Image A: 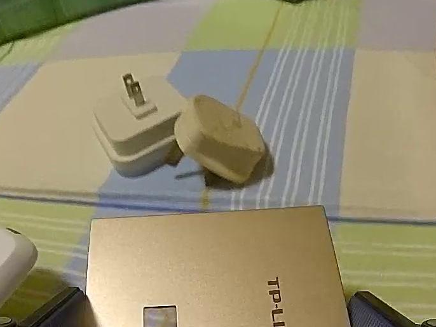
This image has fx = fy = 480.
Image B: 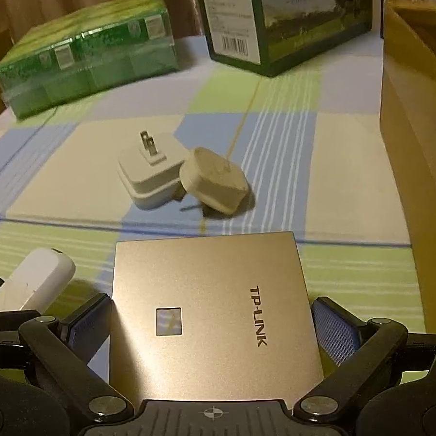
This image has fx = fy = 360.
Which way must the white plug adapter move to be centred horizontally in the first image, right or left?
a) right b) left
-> a
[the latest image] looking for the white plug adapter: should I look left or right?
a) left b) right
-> a
